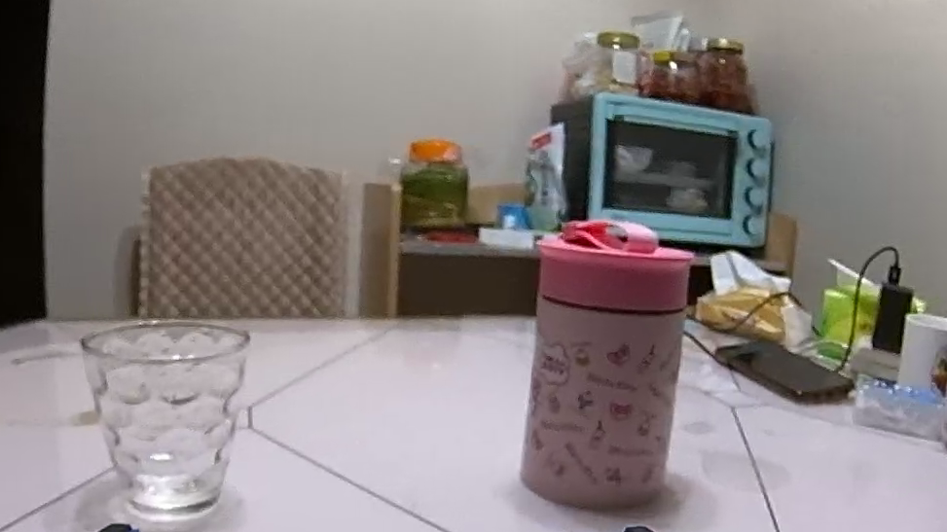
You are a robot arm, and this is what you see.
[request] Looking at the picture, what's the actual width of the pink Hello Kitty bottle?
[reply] 7.9 centimeters.
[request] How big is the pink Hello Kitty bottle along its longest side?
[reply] 15.6 centimeters.
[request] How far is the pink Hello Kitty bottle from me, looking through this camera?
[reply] 35.3 centimeters.
